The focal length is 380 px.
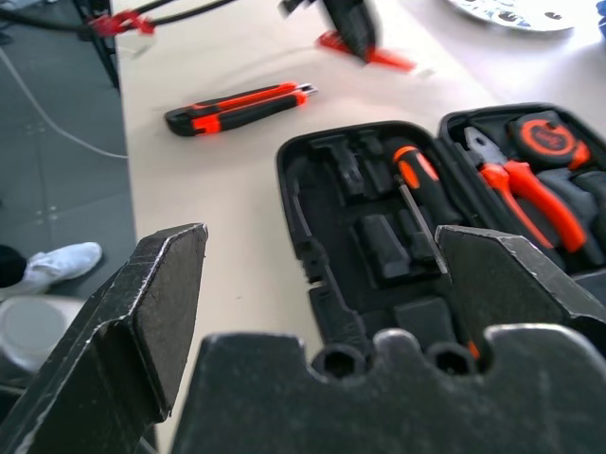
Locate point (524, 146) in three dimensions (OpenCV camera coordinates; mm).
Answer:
(189, -66, 314)

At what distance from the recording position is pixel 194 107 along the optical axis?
0.34 meters

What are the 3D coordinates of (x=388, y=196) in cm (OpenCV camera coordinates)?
(7.0, -2.2, 29.5)

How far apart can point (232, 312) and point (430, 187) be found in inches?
6.75

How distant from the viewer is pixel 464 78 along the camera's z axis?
39.5 cm

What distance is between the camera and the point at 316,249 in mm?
249

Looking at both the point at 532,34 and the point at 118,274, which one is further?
the point at 532,34

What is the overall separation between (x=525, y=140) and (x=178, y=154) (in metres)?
0.30

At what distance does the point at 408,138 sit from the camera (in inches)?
12.75

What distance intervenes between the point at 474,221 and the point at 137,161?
0.899 ft

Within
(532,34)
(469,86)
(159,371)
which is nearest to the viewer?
(159,371)

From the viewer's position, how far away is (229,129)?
345 mm

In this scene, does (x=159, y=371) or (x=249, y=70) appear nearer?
(x=159, y=371)

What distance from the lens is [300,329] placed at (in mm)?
233

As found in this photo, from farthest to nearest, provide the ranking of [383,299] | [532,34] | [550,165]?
1. [532,34]
2. [550,165]
3. [383,299]

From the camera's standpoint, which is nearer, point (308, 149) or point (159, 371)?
point (159, 371)

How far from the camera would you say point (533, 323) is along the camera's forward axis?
0.07 m

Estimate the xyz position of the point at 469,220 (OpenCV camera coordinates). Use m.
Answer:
(0.124, -0.003, 0.273)

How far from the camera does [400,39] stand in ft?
1.46

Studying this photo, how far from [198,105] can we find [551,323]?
1.109ft

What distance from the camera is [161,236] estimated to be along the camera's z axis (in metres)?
0.08

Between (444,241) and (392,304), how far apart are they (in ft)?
0.50

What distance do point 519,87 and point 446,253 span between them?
1.213ft
